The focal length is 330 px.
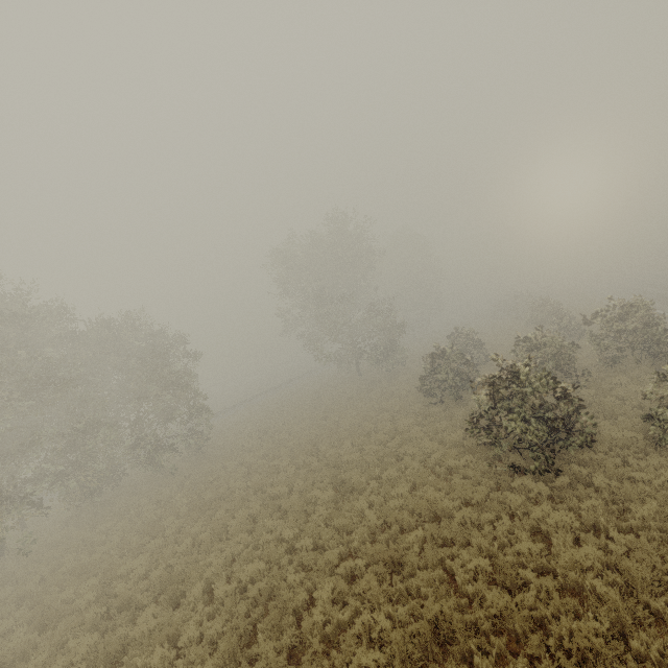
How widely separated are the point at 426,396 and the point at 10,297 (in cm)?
2576

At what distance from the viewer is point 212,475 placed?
19.5 m

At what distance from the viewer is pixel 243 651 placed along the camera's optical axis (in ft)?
25.7

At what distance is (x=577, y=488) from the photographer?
31.9 ft

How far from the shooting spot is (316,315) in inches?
1259

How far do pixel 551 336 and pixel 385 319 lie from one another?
61.0 feet

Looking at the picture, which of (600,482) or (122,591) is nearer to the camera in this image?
(600,482)

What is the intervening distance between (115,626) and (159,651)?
365cm

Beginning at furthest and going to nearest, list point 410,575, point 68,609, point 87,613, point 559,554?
point 68,609
point 87,613
point 410,575
point 559,554

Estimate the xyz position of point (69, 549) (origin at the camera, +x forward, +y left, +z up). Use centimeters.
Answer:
(1570, 1243, -1013)

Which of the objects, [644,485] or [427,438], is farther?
[427,438]

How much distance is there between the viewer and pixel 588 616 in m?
6.30

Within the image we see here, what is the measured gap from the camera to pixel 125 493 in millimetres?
22312

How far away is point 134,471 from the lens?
2730cm

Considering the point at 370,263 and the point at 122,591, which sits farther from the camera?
the point at 370,263

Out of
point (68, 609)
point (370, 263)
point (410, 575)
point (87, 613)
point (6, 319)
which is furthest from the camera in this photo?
point (370, 263)

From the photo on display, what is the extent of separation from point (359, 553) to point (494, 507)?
4009mm

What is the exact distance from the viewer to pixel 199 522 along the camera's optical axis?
1417cm

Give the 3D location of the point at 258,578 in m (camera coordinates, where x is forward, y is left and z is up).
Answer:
(9.95, 2.26, -7.29)

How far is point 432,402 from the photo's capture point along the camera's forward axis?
19.6 meters
